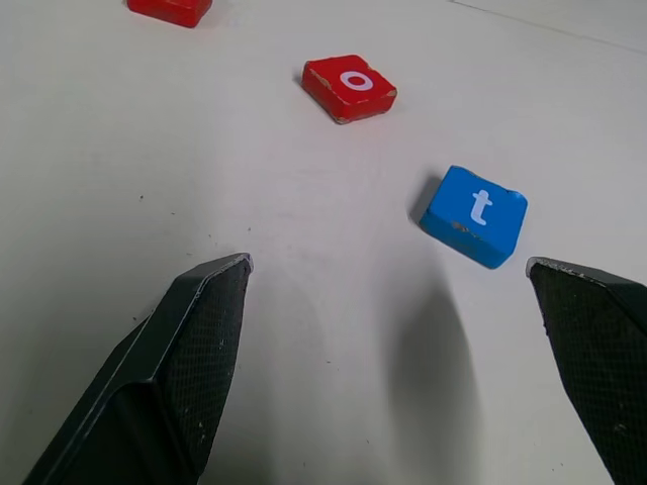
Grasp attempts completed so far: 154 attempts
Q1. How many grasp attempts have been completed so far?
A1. 154 grasp attempts have been completed so far.

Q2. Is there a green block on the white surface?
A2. No, there is no green block in view.

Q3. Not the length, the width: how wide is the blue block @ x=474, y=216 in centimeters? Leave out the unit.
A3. 3.1

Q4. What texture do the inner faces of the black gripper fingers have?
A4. They have a fine grid-like texture.

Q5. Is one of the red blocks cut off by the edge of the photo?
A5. Yes, a red block is partly cut off at the top edge.

